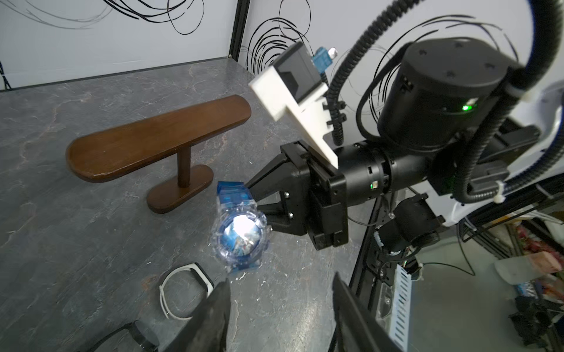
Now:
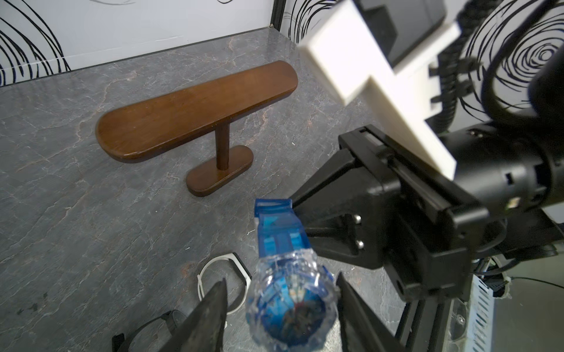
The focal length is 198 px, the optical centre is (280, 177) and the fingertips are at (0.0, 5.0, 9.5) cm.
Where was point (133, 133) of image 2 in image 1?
[103, 156]
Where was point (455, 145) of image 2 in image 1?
[347, 152]
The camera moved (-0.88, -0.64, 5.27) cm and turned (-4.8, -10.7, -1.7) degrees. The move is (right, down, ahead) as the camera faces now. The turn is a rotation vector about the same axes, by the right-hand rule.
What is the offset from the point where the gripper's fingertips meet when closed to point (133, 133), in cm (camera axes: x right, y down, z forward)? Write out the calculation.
In image 1: (103, 156)
Lens distortion: small
Corrected for the turn = (103, 156) rotated by (4.8, 10.7, 1.7) degrees = (160, 139)
Parallax in x = 160 - 133 = 27 px
Pixels from centre = 160 - 280 = -120 px
Depth = (focal length * move right - pixels from centre * move ahead) / parallax = (198 * (-0.88) - (-120) * 5.27) / 27 = (-174.24 - (-632.4)) / 27 = 458.16 / 27 = 17.0 cm
Right of the camera ~ -12.7 cm
Down from the camera ~ -3.6 cm
Offset = (right, down, depth) - fingertips = (-12.7, -3.6, 17.0) - (0.0, 5.0, 9.5) = (-12.7, -8.6, 7.5) cm
If I closed now, would that point be between the fingertips? no
